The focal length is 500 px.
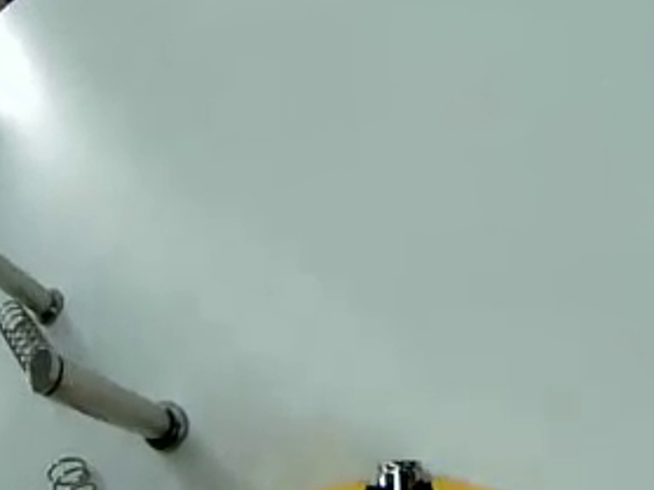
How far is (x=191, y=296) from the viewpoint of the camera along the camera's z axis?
0.173 m

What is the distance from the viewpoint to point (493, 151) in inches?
6.66

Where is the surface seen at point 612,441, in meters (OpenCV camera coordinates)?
(0.074, 0.053, 0.107)

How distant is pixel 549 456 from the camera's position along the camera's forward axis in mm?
111

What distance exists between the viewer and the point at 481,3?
0.728ft

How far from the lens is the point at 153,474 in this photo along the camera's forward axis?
141 millimetres

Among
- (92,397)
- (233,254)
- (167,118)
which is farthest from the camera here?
(167,118)

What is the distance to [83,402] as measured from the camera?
0.112 metres

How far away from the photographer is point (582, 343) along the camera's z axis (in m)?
0.124

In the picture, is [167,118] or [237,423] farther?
[167,118]

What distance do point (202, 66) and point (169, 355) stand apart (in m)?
0.164

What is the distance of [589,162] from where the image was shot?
6.10 inches

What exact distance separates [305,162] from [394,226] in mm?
49

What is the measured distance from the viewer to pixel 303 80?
221 mm

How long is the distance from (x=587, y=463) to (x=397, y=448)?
0.052m

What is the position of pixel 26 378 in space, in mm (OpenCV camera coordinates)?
(-130, 55, 178)

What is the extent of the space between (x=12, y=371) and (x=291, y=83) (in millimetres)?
183

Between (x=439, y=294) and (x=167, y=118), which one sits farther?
(x=167, y=118)

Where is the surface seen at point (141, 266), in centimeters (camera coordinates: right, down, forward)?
(-7.4, 0.8, 18.8)

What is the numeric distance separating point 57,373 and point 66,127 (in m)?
0.220

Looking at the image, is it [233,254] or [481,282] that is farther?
[233,254]

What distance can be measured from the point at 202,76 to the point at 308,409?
0.187 metres

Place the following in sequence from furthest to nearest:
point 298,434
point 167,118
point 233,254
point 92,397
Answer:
1. point 167,118
2. point 233,254
3. point 298,434
4. point 92,397
